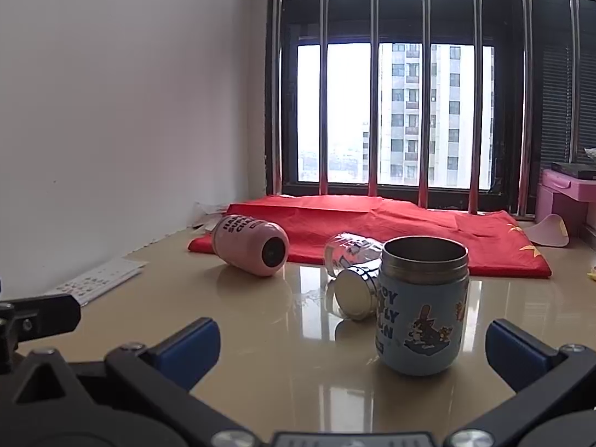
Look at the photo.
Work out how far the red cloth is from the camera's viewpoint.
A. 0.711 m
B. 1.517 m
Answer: A
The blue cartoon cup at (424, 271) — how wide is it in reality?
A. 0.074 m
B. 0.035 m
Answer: A
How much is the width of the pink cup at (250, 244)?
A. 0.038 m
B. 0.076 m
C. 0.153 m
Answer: B
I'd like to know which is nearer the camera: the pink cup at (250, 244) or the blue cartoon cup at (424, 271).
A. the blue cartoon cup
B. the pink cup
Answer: A
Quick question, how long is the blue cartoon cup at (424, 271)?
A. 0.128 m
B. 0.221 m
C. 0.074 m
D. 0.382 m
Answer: A
